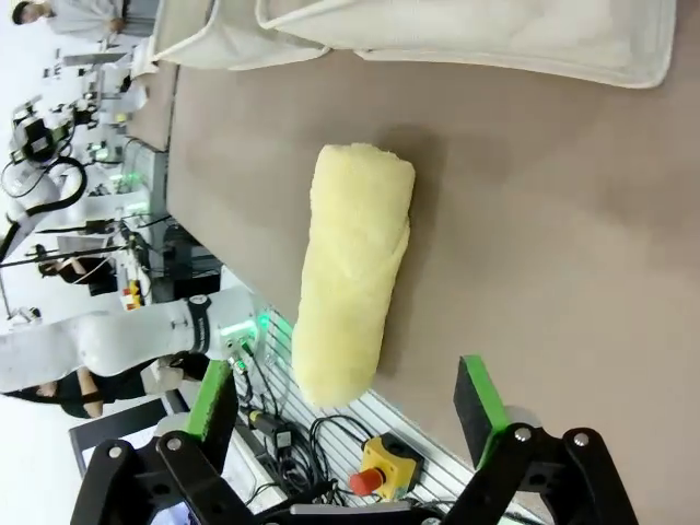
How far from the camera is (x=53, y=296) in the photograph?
9.775ft

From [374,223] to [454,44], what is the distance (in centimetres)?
14.2

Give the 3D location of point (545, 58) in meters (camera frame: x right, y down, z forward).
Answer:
(0.122, -0.132, 0.203)

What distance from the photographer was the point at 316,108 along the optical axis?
0.41 m

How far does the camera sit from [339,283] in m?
0.31

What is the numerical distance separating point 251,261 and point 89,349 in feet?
1.24

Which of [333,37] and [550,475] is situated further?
[333,37]

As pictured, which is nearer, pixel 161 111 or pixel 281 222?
pixel 281 222

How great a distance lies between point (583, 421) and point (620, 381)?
0.04 metres

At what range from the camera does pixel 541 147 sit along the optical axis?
0.24m

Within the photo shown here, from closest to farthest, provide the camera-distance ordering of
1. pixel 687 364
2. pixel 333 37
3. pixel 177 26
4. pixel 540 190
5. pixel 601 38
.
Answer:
pixel 601 38 < pixel 687 364 < pixel 540 190 < pixel 333 37 < pixel 177 26

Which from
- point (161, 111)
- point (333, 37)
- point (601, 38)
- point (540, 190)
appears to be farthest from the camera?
point (161, 111)

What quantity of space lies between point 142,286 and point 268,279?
1.55m

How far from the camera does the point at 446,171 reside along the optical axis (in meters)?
0.30

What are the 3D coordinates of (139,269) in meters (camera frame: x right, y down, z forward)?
(-1.075, 0.000, 1.828)

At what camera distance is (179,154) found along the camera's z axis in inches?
30.92

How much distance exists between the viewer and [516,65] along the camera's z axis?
0.23 metres

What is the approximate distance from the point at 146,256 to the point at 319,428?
144.3 cm

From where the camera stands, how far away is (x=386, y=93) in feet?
1.10

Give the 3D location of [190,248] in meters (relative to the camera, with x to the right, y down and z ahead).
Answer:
(-0.893, -0.116, 2.096)

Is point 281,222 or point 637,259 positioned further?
point 281,222

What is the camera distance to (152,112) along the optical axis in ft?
5.91

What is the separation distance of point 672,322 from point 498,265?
0.13 meters
